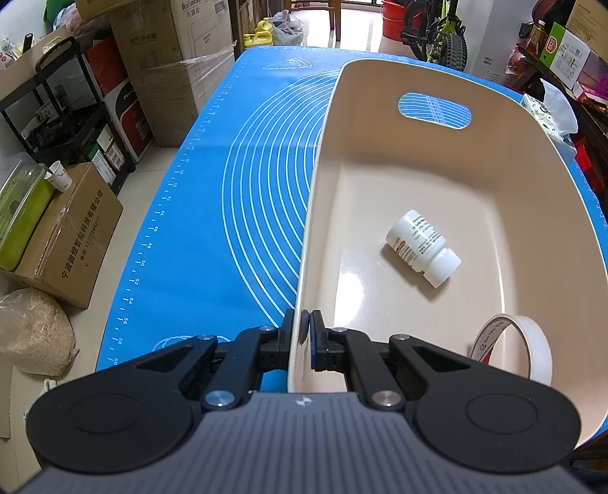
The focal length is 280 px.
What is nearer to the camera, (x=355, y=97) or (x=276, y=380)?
(x=276, y=380)

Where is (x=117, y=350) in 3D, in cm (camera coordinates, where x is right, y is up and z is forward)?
(-16.8, -9.2, 20.0)

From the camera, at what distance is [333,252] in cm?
24.1

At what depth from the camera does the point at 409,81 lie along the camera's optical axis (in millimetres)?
226

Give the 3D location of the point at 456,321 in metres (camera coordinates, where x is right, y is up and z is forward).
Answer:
(0.128, -0.063, 0.213)

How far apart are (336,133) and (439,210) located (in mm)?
137

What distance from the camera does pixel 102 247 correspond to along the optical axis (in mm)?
742

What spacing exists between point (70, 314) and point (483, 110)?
1.09 m

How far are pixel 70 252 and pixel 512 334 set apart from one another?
0.94 meters

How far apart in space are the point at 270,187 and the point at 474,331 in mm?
241

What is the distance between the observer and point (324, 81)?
0.40 m

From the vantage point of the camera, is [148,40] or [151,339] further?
[148,40]

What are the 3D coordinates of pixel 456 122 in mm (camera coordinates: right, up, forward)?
(231, 191, 360)

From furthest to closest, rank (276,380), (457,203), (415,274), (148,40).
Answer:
(148,40)
(457,203)
(415,274)
(276,380)

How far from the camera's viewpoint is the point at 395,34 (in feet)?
5.08

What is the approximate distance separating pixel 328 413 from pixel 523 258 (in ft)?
0.85

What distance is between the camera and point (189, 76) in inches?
28.42

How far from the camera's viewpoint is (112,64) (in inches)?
24.69

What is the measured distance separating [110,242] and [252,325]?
83.1 centimetres

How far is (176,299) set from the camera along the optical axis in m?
0.23

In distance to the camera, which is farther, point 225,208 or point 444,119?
point 444,119

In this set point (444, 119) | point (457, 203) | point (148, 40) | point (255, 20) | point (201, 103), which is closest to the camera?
point (457, 203)

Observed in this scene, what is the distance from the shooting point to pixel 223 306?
22.5 centimetres
